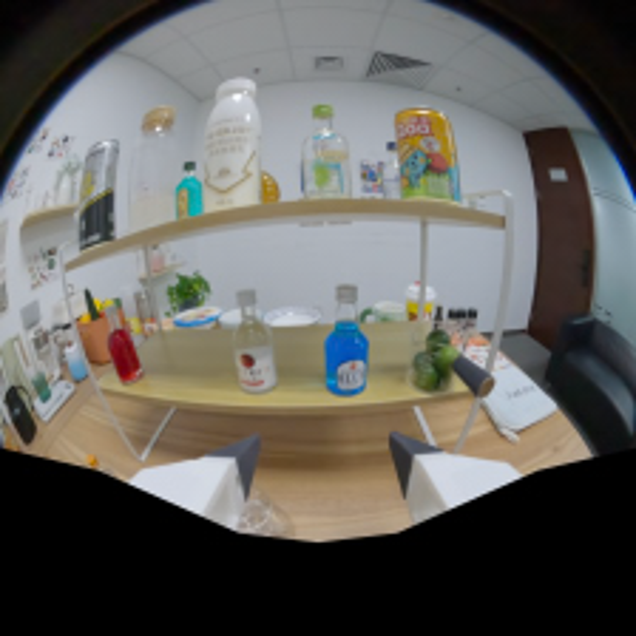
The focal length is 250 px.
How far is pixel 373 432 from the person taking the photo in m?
0.37

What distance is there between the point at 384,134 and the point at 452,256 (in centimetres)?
124.2

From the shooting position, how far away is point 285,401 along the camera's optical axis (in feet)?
0.73

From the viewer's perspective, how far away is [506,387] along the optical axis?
1.294ft

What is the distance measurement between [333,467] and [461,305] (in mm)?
2296

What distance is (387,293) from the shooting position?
2088 mm

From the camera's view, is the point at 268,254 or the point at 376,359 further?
the point at 268,254

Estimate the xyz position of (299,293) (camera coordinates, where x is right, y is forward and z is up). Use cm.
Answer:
(-15.8, 209.3, 21.9)

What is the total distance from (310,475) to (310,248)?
72.39 inches

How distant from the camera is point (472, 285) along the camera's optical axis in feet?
6.72

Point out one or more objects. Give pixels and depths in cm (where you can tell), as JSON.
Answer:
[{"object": "small plant", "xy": [185, 293], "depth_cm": 132.7}, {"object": "red label", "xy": [254, 350], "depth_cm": 21.6}, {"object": "red bottle", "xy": [123, 350], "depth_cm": 22.6}, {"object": "small teal bottle", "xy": [188, 191], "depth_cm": 26.4}, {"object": "dark sofa", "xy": [594, 376]}, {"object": "clear glass cup", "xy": [262, 518]}]

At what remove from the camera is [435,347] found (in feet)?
0.69

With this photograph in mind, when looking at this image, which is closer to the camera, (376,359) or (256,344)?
(256,344)

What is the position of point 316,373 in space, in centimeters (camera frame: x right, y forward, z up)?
(-0.2, 26.7, -5.9)

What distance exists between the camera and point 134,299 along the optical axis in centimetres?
62.0

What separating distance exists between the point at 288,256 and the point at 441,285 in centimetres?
138.6

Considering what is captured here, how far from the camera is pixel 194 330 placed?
15.69 inches

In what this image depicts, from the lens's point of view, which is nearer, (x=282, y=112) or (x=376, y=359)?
(x=376, y=359)
